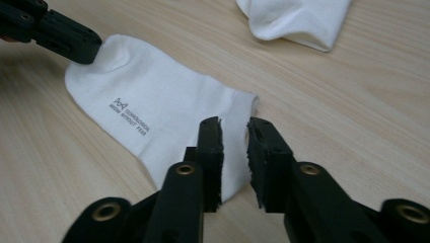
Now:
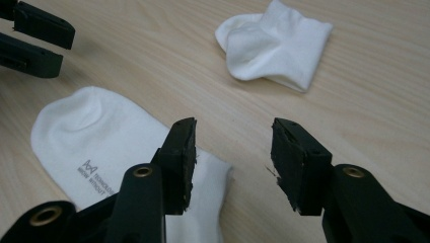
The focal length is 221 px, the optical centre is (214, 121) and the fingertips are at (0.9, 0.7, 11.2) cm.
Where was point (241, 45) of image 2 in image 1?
[264, 4]
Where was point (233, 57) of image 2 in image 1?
[256, 16]
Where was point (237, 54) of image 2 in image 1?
[260, 13]
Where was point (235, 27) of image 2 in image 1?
out of view
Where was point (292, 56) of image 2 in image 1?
[315, 16]
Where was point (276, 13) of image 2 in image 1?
out of view
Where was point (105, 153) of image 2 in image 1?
[135, 92]
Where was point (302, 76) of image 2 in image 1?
[326, 34]
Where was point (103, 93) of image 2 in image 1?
[130, 40]
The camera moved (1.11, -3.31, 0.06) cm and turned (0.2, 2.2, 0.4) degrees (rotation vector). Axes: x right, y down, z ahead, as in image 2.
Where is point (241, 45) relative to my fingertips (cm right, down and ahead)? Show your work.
Match in image 1: (264, 4)
Lens distortion: small
Corrected for the turn = (264, 4) rotated by (-0.2, -2.2, -0.4) degrees = (254, 6)
Parallax in y = 6 - 45 = -39 px
Pixels from centre = 6 - 121 = -115 px
Depth = (focal length * move down - pixels from centre * move ahead) / parallax = (221 * (-3.31) - (-115) * 0.06) / (-39) = (-731.51 - (-6.9)) / (-39) = -724.61 / (-39) = 18.6 cm
Right of the camera = (x - centre x) * depth / focal length = (241 - 214) * 18.6 / 221 = 2.3 cm
Down from the camera = (y - centre y) * depth / focal length = (45 - 121) * 18.6 / 221 = -6.4 cm
Offset = (right, down, depth) - fingertips = (2.3, -6.4, 18.6) - (0.9, 0.7, 11.2) = (1.4, -7.1, 7.4) cm
Between the fingers? no
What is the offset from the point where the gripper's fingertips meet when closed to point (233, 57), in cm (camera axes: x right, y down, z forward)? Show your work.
Match in image 1: (256, 16)
Lens distortion: small
Corrected for the turn = (256, 16) rotated by (-0.2, -2.2, -0.4) degrees = (246, 17)
Parallax in y = 17 - 57 = -40 px
Pixels from centre = 17 - 121 = -104 px
Depth = (focal length * move down - pixels from centre * move ahead) / parallax = (221 * (-3.31) - (-104) * 0.06) / (-40) = (-731.51 - (-6.24)) / (-40) = -725.27 / (-40) = 18.1 cm
Right of the camera = (x - centre x) * depth / focal length = (233 - 214) * 18.1 / 221 = 1.6 cm
Down from the camera = (y - centre y) * depth / focal length = (57 - 121) * 18.1 / 221 = -5.2 cm
Offset = (right, down, depth) - fingertips = (1.6, -5.2, 18.1) - (0.9, 0.7, 11.2) = (0.7, -5.9, 6.9) cm
Between the fingers? no
